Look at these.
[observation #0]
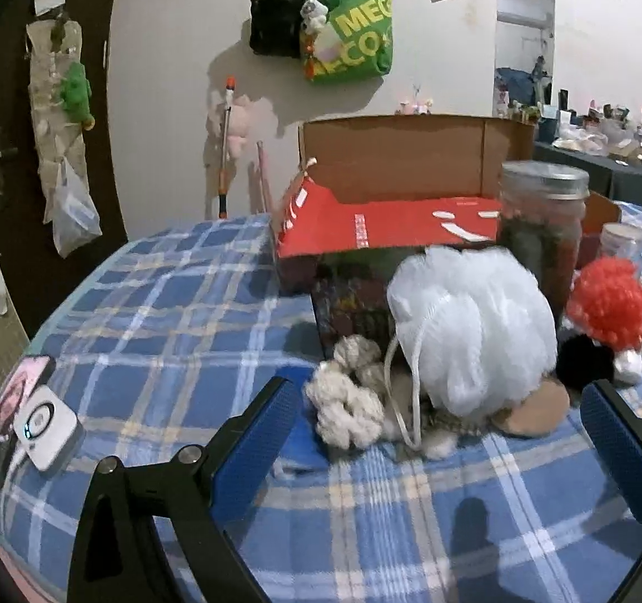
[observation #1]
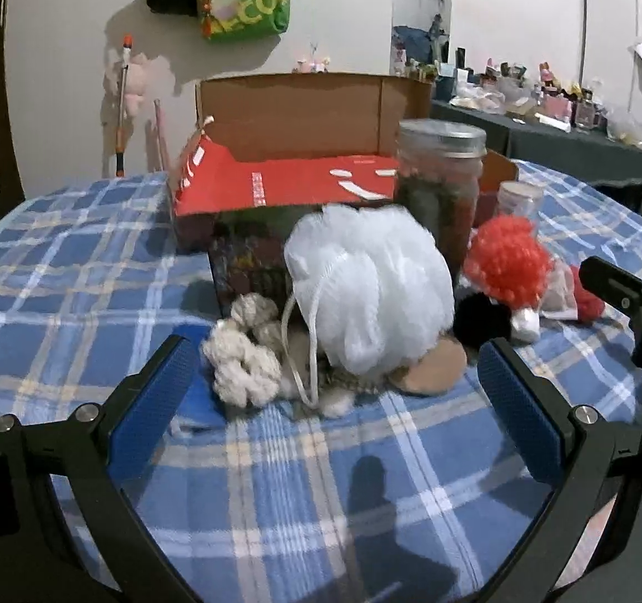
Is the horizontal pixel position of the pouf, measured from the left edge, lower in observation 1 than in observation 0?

yes

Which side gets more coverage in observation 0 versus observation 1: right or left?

left

